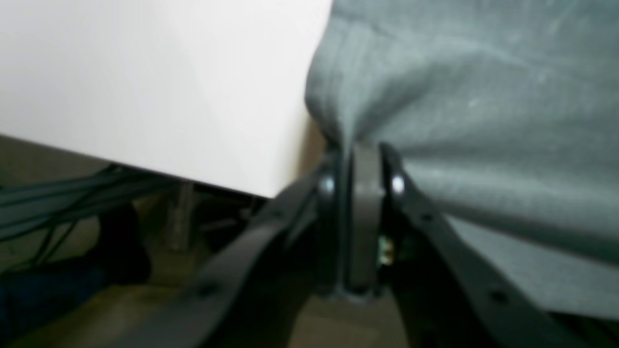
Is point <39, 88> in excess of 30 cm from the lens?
No.

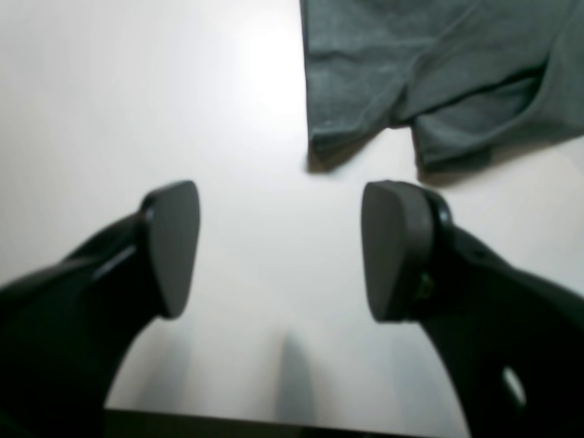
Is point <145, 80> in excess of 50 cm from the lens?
No.

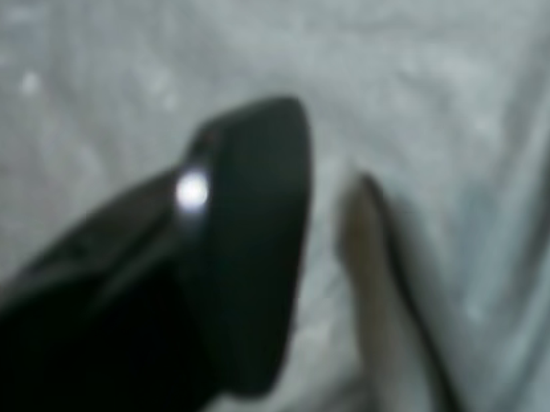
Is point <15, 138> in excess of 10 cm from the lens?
Yes.

